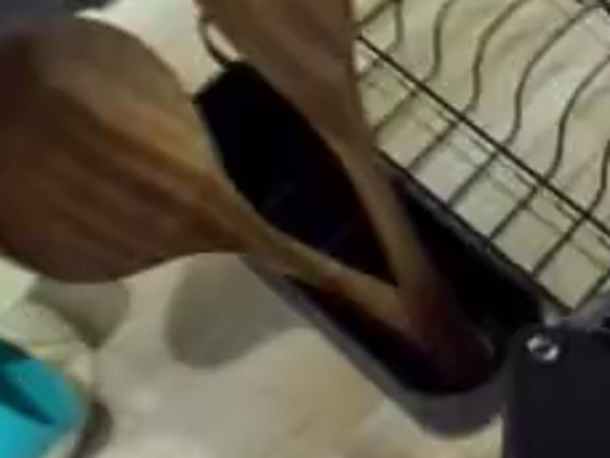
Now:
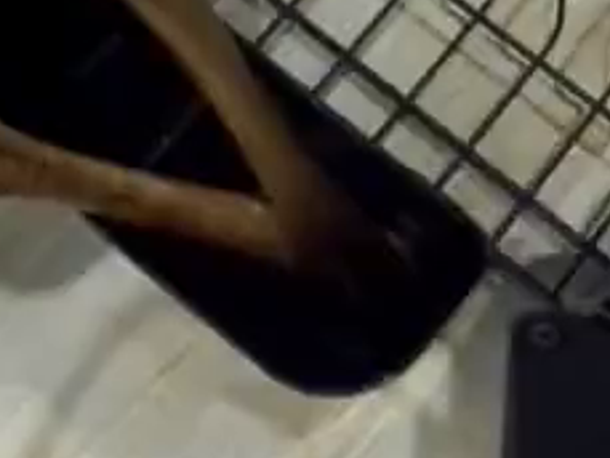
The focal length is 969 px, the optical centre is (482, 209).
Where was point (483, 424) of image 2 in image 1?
out of view
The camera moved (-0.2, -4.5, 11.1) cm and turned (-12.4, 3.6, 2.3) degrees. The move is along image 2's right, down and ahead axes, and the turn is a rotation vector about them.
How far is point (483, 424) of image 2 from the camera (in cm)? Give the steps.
Same point in image 1: out of view, so can't triangulate
Depth by eye ≈ 32.8 cm
